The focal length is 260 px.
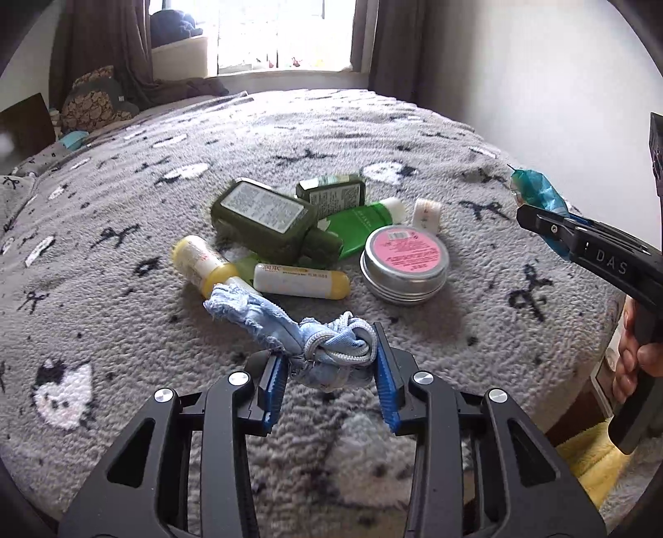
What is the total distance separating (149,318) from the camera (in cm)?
15.2

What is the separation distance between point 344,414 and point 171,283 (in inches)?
6.41

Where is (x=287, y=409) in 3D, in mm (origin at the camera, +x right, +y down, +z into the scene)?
(-24, 77, 121)

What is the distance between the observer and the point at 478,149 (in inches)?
19.56

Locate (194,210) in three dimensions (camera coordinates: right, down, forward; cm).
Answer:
(-15.7, -6.3, 25.5)

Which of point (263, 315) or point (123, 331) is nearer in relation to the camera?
point (263, 315)

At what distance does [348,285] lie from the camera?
18.1 cm

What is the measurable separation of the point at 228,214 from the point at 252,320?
0.376ft

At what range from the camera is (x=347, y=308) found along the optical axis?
0.573 feet

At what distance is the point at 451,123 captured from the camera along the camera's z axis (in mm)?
645

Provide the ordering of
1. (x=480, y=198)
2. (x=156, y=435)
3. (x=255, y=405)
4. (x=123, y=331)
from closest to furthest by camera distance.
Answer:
1. (x=156, y=435)
2. (x=255, y=405)
3. (x=123, y=331)
4. (x=480, y=198)

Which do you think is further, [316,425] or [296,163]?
[296,163]

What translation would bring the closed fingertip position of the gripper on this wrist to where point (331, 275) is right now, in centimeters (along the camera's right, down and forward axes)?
(0.0, -2.9, 4.7)

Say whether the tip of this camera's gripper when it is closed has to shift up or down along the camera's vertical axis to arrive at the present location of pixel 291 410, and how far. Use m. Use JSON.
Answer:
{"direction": "down", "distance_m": 0.043}

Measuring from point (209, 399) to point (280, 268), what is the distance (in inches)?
4.46

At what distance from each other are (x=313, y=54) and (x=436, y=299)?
95.95 inches

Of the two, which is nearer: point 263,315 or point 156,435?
point 156,435

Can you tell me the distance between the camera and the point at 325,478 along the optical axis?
9.7 centimetres

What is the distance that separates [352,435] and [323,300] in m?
0.094

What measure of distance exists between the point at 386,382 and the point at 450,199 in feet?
0.926

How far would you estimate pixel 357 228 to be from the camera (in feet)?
0.732

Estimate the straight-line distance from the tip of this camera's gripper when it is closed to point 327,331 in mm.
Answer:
34

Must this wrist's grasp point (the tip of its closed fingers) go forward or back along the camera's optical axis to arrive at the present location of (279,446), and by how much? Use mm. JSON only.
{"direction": "back", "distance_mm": 25}

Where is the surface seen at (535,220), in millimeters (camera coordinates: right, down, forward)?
(144, -32, 136)

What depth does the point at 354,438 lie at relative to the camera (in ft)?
0.365

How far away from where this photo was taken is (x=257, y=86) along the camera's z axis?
1239mm

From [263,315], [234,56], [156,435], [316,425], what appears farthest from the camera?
[234,56]
